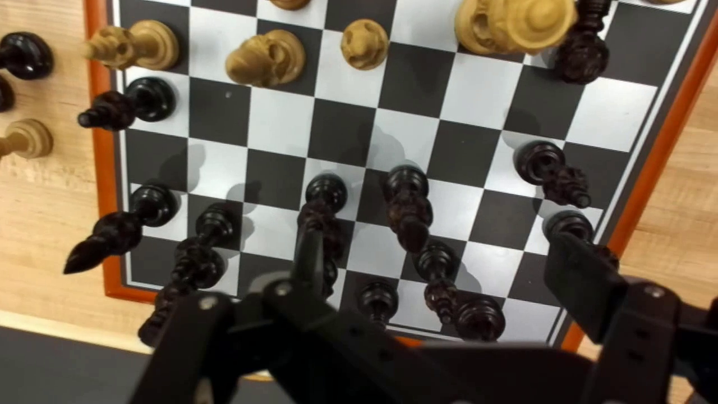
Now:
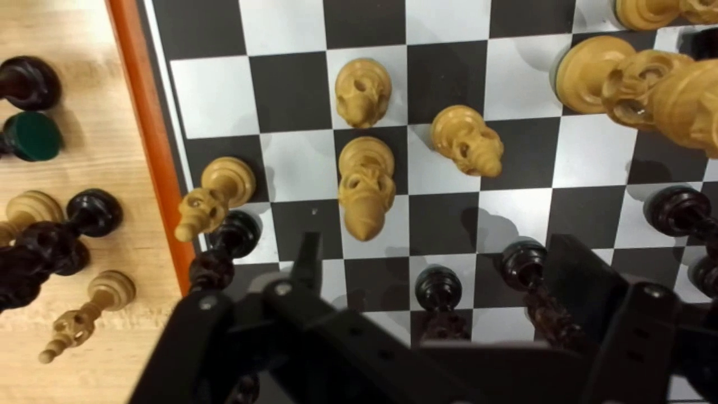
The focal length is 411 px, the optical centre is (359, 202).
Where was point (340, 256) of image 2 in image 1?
[245, 143]
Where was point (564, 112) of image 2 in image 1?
[459, 49]
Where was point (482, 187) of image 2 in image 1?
[379, 105]
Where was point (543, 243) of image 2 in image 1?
[424, 170]
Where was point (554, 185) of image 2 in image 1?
[441, 117]
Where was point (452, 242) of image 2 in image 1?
[346, 152]
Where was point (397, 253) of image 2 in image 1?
[296, 152]
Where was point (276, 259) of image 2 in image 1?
[186, 134]
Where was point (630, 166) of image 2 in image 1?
[507, 113]
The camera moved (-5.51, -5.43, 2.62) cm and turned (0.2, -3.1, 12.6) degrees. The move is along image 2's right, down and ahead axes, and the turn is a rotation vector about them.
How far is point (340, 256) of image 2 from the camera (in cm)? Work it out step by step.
Match in image 1: (245, 143)
Lens distortion: small
Corrected for the turn = (245, 143) rotated by (-0.2, 3.1, -12.6) degrees = (259, 169)
Disparity in y = 169 − 256 = -87 px
Pixels from centre = 169 − 202 = -33 px
Depth = (focal length × move down − pixels from centre × move ahead) ÷ disparity = (411 × (-5.43) − (-33) × 2.62) ÷ (-87) = (-2231.73 − (-86.46)) ÷ (-87) = -2145.27 ÷ (-87) = 24.7 cm
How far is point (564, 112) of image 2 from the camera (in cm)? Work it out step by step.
Match in image 1: (459, 49)
Lens distortion: small
Corrected for the turn = (459, 49) rotated by (-0.2, 3.1, -12.6) degrees = (446, 28)
Disparity in x = 446 − 564 = -118 px
Pixels from centre = 446 − 359 = 87 px
Depth = (focal length × move right − pixels from centre × move ahead) ÷ disparity = (411 × (-5.51) − 87 × 2.62) ÷ (-118) = (-2264.61 − 227.94) ÷ (-118) = -2492.55 ÷ (-118) = 21.1 cm
